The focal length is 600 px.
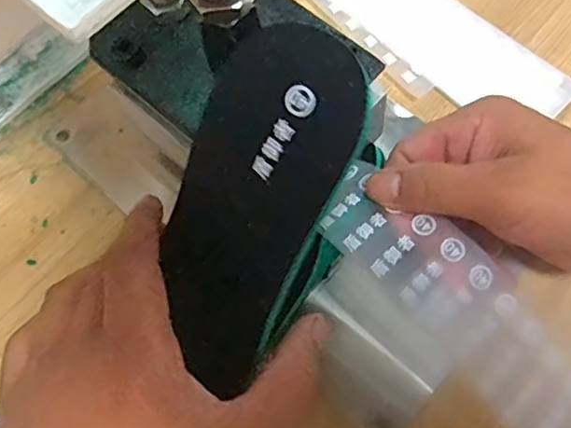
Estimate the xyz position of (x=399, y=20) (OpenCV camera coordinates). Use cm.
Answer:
(6.8, -11.5, 34.5)

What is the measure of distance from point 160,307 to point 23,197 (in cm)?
15.5

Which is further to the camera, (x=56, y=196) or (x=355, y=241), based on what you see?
(x=56, y=196)

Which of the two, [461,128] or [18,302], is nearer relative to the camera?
[461,128]

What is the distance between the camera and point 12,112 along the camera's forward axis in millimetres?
344

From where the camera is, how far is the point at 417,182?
0.247m

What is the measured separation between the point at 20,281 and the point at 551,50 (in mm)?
316

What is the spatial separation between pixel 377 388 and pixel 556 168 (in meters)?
0.125

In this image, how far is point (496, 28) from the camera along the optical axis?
1.118ft

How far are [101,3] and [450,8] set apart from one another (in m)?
0.290

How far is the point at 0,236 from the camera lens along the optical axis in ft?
1.039

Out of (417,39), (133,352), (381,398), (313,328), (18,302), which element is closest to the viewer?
(133,352)

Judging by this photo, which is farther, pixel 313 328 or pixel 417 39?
pixel 417 39

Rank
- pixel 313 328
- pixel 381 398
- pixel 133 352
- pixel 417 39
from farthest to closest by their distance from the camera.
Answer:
pixel 417 39 > pixel 381 398 > pixel 313 328 > pixel 133 352

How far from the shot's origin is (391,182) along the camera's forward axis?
10.11 inches

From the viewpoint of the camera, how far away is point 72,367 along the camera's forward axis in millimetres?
197

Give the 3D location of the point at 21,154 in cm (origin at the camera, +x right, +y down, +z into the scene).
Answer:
(-14.3, -3.3, 33.3)

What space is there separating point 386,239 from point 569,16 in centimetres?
20.0

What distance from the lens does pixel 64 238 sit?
1.038 feet

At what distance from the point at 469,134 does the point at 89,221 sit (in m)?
0.197

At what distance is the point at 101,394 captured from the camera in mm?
189

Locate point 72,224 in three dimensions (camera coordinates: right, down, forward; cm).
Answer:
(-11.1, 0.5, 31.9)

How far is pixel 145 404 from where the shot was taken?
190 millimetres
